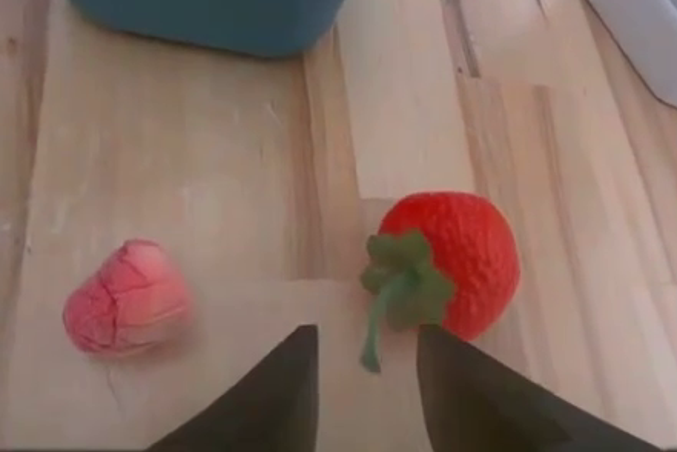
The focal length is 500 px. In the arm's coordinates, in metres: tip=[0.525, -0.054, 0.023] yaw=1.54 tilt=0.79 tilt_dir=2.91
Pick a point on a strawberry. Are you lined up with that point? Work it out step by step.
Strawberry: at (453, 263)
Going straight down, the gripper lands at: (345, 366)
Gap right in the picture ≈ 0.018 m
Gap up in the picture ≈ 0.019 m
Picture right, in the arm's axes = (cos(yaw), sin(yaw)) = (cos(1.54), sin(1.54)) = (0.031, 1.000)
Picture up, in the arm's axes = (-sin(yaw), cos(yaw)) = (-1.000, 0.031)
Move = gap right × picture right + gap up × picture up = 0.018 × (0.031, 1.000) + 0.019 × (-1.000, 0.031) = (-0.018, 0.019) m
New position = tip + move = (0.525, -0.054) + (-0.018, 0.019) = (0.507, -0.035) m
Distance to move = √((-0.018)² + 0.019²) = 0.026 m
Lined up (within 0.02 m)? 0.026 ≥ 0.02, so no
